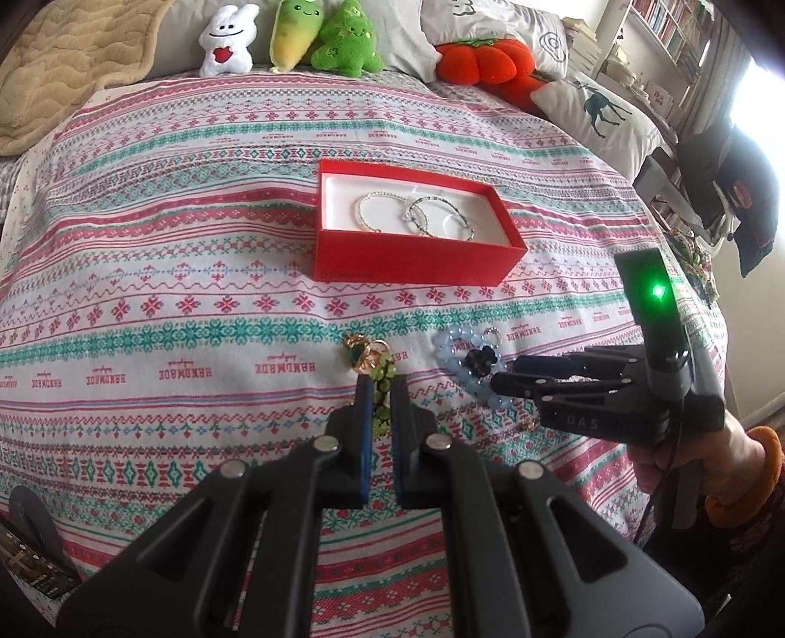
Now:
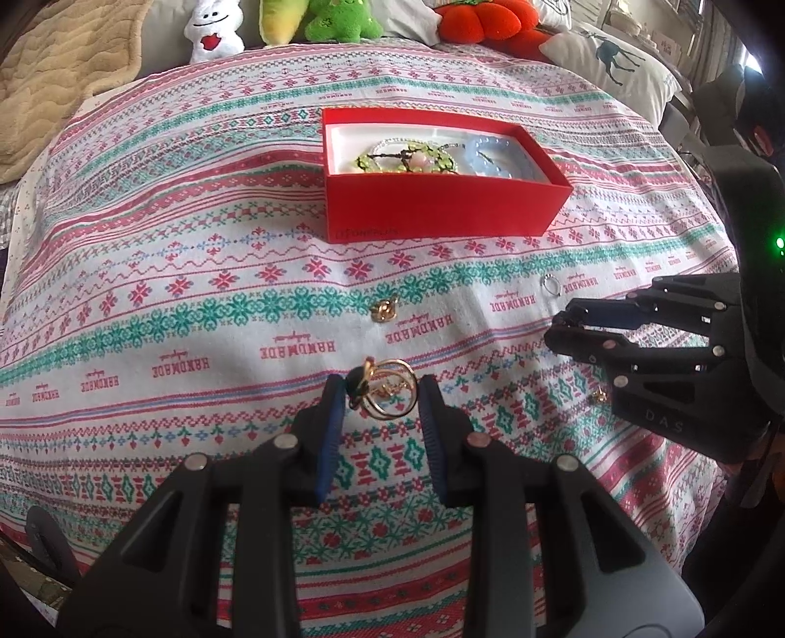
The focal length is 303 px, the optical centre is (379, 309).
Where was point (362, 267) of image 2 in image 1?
[340, 305]
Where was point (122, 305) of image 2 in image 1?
[135, 313]
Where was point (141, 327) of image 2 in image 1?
[153, 335]
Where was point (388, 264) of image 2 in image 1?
[361, 305]
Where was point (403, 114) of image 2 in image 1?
[389, 169]
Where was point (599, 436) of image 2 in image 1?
[528, 457]
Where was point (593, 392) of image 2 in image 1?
[523, 421]
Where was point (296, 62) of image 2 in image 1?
[299, 94]
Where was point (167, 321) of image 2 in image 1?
[177, 334]
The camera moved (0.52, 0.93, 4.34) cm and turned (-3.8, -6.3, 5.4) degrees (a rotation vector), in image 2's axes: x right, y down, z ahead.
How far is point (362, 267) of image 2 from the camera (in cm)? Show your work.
Match in image 1: (340, 305)
Lens distortion: small
Without the rotation = (340, 305) rotated by (3.8, 6.3, -5.4) degrees = (372, 287)
Shift in y = 287 − 267 = 20 px
Pixels from centre = 287 − 309 = -22 px
Depth = (focal length × move down − pixels from centre × move ahead) / shift = (303 × 0.93 − (-22) × 4.34) / 20 = (281.79 − (-95.48)) / 20 = 377.27 / 20 = 18.9 cm
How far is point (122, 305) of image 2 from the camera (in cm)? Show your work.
Match in image 1: (135, 313)
Lens distortion: too large to triangulate
Estimated depth ≈ 13.5 cm
